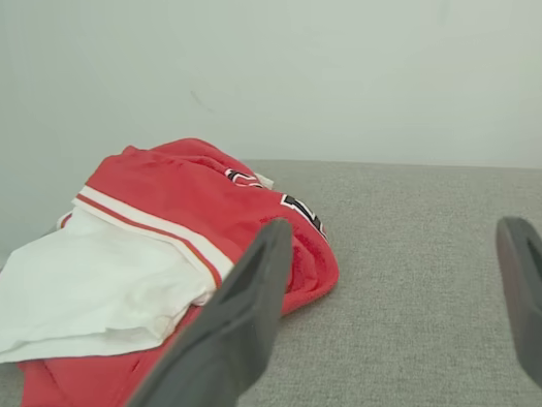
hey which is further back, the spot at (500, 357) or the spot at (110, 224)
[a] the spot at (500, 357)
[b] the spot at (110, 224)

[b]

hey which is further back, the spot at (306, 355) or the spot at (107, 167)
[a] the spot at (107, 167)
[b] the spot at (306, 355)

[a]

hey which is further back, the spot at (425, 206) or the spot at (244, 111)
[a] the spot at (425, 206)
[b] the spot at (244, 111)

[b]

